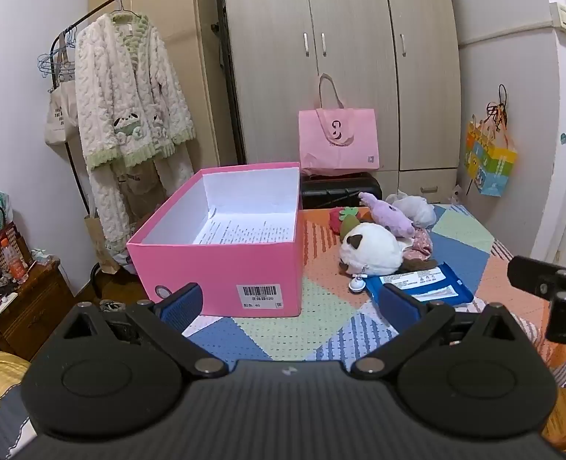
Question: What's the depth to pixel (x=391, y=356)?
Answer: ~63 millimetres.

Question: Tell me the distance from the camera to pixel (x=229, y=60).
Answer: ~1038 millimetres.

Question: What's the 3D distance the blue wipes pack near (x=421, y=282) to the pink box near (x=218, y=266)?
Answer: ~252 millimetres.

Question: Can you tell me whether the patchwork cloth near (x=322, y=325) or pixel (x=103, y=289) is closer to the camera?
Answer: The patchwork cloth near (x=322, y=325).

Question: Given the blue wipes pack near (x=421, y=282) and pixel (x=262, y=231), return the one farther from the camera.
Answer: Pixel (x=262, y=231).

Question: Estimate how far the white plush near (x=372, y=246) lies from the patchwork cloth near (x=322, y=325) in the physical scene.
Answer: ~119 millimetres.

Question: Tell me the distance between pixel (x=391, y=356) and the purple plush near (x=389, y=215).
Answer: ~353 millimetres.

Question: Which one is farther, camera-wise: the pink box near (x=218, y=266) or the white plush near (x=372, y=246)?
Answer: The white plush.

